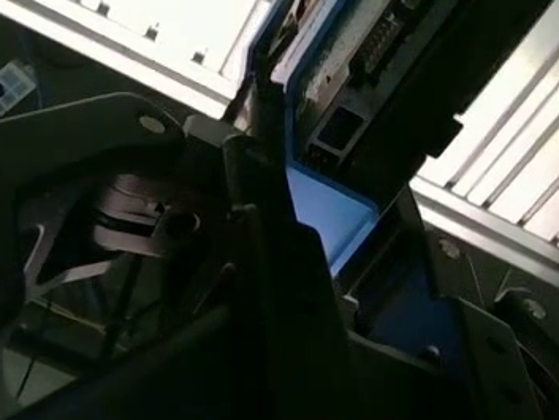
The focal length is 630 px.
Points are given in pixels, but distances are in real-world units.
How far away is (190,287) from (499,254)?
53.1 centimetres

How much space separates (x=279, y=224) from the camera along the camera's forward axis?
96 mm

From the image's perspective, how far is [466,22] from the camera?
0.355 ft

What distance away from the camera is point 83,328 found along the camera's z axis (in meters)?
1.676

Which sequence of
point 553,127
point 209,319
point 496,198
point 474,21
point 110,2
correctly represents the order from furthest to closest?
point 496,198
point 553,127
point 110,2
point 474,21
point 209,319

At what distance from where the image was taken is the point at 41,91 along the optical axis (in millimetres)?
1382

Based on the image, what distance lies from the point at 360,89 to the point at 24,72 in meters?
1.392

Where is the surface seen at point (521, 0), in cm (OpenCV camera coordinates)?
(4.1, -3.6, 10.5)

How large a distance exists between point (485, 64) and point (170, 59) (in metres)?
0.408

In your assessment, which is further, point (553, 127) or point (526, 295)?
point (553, 127)

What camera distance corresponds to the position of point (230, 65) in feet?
1.618

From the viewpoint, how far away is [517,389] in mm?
89

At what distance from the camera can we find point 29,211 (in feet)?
0.280

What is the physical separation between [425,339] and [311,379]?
0.134 feet

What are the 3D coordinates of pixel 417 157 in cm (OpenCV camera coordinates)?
(2.7, -1.0, 12.2)

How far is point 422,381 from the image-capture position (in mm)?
89

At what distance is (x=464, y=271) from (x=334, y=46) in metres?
0.055

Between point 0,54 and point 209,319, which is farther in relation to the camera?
point 0,54

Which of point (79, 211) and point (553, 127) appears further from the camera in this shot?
point (553, 127)

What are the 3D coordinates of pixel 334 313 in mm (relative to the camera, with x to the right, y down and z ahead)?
(7, 14, 84)

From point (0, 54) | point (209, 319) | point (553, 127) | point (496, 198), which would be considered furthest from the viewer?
point (0, 54)

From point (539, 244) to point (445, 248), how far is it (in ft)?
1.639

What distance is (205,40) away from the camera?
0.481m
